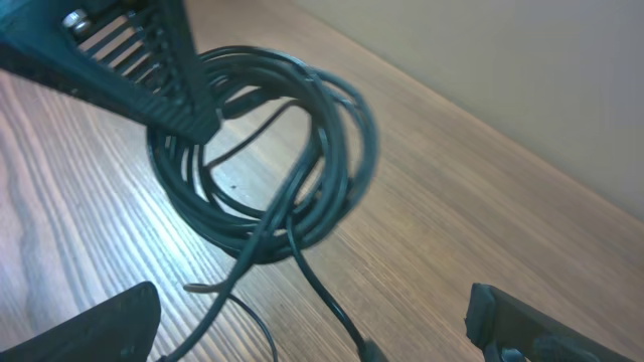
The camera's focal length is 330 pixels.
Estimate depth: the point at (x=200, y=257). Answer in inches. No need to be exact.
13in, roughly.
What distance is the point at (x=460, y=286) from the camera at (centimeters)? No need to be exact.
I'd estimate 36cm.
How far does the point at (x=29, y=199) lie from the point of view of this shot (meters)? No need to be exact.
Roughly 0.34m from the viewpoint.
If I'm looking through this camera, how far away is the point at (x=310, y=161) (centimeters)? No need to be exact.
13cm.
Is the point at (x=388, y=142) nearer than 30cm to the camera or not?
no
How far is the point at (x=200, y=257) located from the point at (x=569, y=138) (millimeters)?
562mm or so.
